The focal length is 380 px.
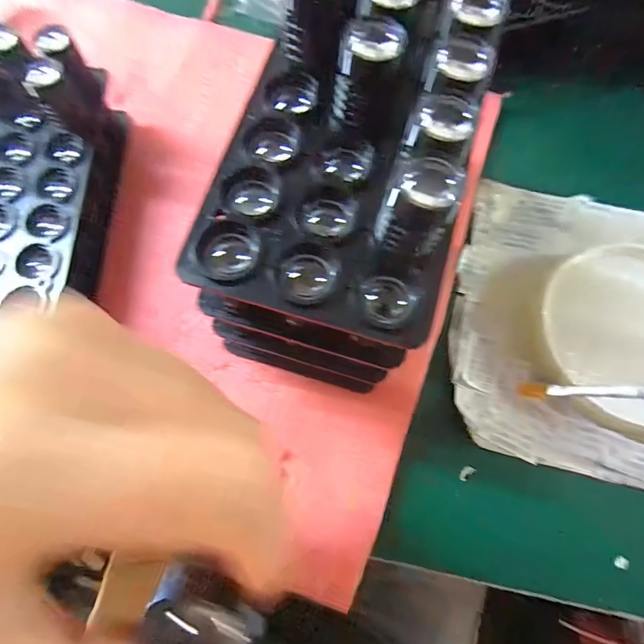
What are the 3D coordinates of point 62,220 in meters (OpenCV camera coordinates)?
(-0.156, -0.060, 0.221)

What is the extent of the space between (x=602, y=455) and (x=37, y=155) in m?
0.399

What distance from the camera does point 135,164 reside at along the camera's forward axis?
28.8 cm

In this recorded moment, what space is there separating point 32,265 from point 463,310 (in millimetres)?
272

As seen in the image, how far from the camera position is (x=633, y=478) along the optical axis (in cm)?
23.8

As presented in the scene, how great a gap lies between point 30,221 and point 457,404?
285mm

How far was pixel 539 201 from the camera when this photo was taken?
0.993 feet

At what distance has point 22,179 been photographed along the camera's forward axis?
0.230m

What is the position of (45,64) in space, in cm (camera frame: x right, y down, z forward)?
(-16.3, -15.0, 22.0)

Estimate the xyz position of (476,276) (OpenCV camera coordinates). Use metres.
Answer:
(0.107, -0.030, 0.280)

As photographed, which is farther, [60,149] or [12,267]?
[60,149]

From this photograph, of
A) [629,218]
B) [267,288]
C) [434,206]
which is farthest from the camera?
[629,218]

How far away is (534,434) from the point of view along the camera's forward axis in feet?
0.807

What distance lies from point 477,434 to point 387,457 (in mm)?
60

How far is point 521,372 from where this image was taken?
252 millimetres

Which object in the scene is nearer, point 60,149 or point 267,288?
point 267,288

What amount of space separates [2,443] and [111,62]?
0.302m

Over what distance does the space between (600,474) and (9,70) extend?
0.446 metres

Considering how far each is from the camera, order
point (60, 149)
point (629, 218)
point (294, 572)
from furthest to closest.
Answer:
1. point (629, 218)
2. point (60, 149)
3. point (294, 572)

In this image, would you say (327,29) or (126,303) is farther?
(126,303)

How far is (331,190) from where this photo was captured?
16.5 centimetres

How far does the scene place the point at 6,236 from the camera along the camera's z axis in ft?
0.708

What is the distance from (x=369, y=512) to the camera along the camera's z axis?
21.4 centimetres
